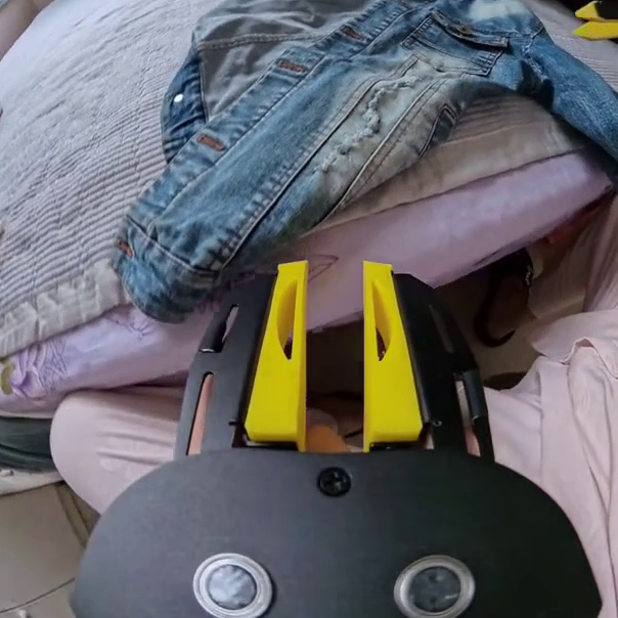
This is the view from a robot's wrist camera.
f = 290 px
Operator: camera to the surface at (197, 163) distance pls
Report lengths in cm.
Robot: 20.2 cm
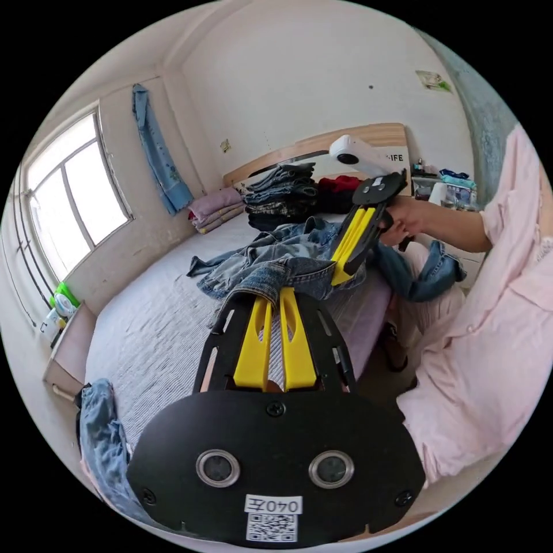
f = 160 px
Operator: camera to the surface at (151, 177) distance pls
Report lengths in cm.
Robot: 137.6 cm
